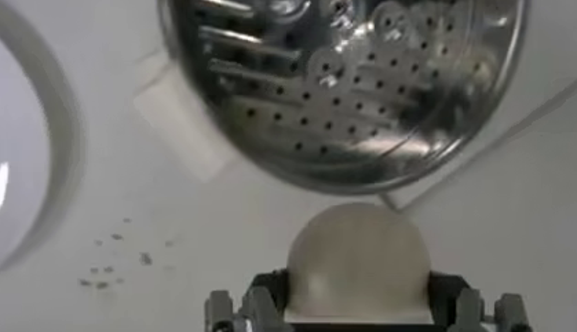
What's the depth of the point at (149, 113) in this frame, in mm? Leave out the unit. 519
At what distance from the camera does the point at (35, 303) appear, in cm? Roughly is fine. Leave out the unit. 53
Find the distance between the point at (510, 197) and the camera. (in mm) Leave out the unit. 558
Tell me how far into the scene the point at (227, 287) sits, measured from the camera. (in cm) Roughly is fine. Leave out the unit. 60
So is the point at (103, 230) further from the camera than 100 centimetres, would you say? no
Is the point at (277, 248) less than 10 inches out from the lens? no
